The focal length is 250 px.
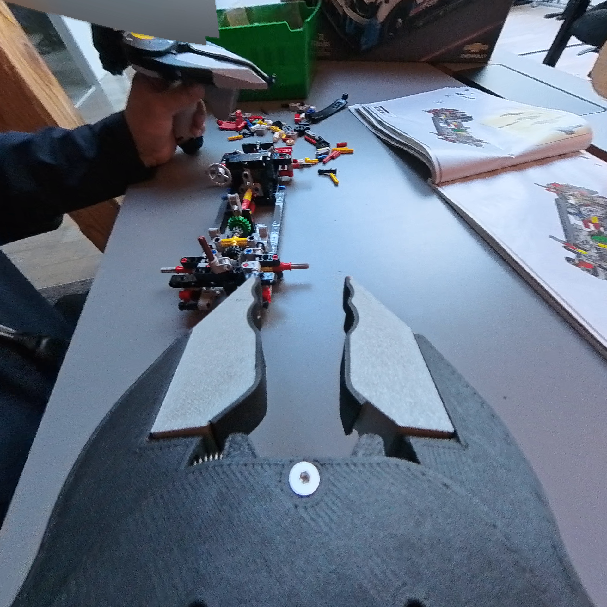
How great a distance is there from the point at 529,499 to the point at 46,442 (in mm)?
253

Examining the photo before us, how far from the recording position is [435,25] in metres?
0.510

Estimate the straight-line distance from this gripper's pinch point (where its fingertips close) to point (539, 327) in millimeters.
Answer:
182

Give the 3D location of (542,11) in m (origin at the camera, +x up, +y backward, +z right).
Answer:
(3.921, -3.424, 3.212)

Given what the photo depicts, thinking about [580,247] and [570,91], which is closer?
[580,247]

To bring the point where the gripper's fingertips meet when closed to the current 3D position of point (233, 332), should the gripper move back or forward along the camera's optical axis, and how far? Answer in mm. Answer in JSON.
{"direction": "back", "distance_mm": 60}

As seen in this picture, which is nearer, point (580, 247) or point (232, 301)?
point (232, 301)

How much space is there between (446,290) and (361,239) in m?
0.093

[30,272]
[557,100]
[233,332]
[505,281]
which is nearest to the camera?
[233,332]

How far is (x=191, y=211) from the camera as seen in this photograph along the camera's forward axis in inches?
12.11

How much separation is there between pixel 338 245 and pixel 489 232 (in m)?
0.140

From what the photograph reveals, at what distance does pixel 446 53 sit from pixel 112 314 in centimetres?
77.4

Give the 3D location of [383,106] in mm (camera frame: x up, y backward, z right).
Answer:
(332, -428, 134)

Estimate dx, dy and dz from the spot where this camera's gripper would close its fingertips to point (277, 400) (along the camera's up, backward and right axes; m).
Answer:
(-0.080, -0.021, -0.017)

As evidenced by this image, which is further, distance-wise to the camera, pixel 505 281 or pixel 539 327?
pixel 505 281

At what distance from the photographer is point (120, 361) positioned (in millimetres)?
200

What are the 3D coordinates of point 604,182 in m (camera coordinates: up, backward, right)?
(0.127, -0.268, 0.318)

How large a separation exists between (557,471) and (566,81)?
643 mm

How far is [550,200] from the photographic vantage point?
25.9cm

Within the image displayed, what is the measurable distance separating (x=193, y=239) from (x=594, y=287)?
0.361 m

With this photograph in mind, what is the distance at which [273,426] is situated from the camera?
0.540 ft

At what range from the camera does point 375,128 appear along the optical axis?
1.271ft

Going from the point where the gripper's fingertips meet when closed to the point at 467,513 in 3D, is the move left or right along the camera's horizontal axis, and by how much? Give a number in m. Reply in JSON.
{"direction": "right", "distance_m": 0.030}

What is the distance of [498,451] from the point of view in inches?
2.30

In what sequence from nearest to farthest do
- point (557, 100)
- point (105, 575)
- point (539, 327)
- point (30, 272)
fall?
point (105, 575)
point (539, 327)
point (557, 100)
point (30, 272)

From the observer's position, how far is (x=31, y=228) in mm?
345

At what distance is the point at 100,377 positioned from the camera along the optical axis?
0.634 feet
